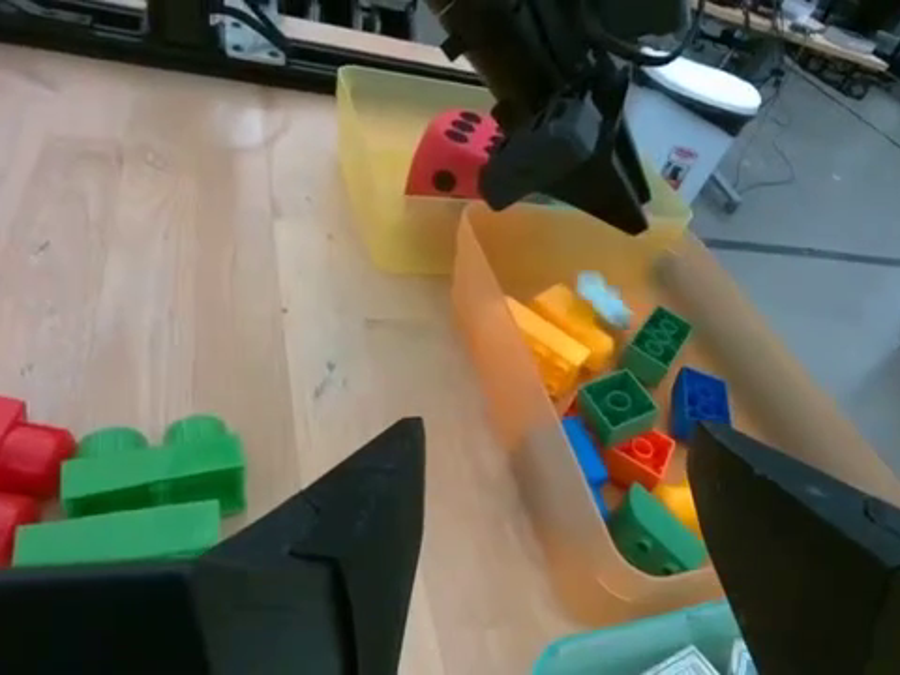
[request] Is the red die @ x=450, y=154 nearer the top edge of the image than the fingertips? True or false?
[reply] true
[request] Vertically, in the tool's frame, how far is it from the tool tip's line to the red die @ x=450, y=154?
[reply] up: 3.0 cm
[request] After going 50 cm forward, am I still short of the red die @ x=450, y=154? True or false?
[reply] false
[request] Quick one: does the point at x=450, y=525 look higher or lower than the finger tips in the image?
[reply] lower
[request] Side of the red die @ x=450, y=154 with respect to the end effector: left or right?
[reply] left
